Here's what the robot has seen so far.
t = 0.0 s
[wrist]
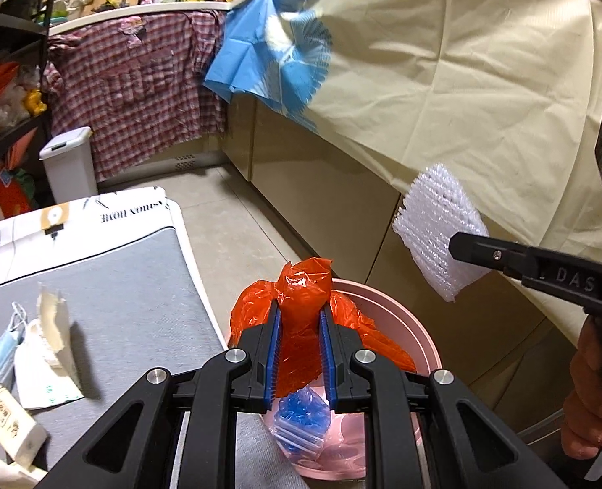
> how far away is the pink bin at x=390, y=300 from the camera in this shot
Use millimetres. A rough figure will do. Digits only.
327
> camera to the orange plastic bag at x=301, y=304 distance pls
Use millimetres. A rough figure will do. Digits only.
108
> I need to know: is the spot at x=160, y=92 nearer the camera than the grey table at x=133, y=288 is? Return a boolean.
false
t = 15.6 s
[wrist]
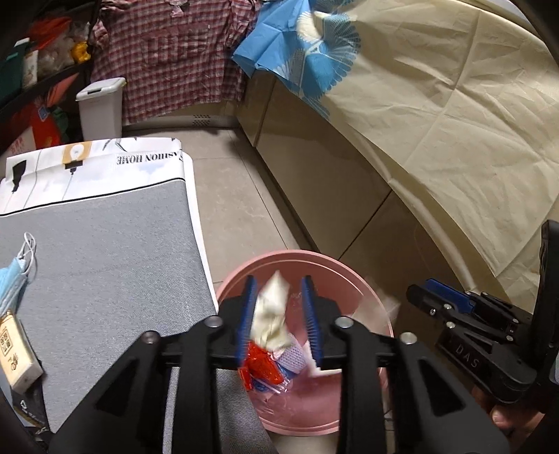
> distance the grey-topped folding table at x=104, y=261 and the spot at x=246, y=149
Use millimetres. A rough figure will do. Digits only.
966
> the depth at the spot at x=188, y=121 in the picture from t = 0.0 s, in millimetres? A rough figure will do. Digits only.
941
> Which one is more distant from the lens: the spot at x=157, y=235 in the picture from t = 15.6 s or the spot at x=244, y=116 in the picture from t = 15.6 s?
spot at x=244, y=116 in the picture from t = 15.6 s
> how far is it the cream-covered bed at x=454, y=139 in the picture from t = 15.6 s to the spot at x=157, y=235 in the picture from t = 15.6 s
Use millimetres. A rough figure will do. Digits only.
381
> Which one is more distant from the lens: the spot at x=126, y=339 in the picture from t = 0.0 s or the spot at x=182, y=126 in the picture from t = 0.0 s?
spot at x=182, y=126 in the picture from t = 0.0 s
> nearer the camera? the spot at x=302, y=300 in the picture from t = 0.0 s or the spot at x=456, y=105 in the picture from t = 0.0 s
spot at x=302, y=300 in the picture from t = 0.0 s
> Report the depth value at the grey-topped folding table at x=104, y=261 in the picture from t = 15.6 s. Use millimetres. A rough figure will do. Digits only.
167
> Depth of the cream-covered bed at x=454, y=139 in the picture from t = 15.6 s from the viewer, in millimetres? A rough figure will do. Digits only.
193
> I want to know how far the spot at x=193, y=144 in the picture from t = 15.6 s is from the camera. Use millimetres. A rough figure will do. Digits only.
949
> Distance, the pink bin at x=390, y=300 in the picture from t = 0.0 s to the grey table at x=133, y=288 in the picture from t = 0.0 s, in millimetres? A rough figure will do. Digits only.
313
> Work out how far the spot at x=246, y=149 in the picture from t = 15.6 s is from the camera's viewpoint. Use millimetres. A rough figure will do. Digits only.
1032
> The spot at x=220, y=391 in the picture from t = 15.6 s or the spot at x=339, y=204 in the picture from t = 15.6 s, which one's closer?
spot at x=220, y=391 in the picture from t = 15.6 s
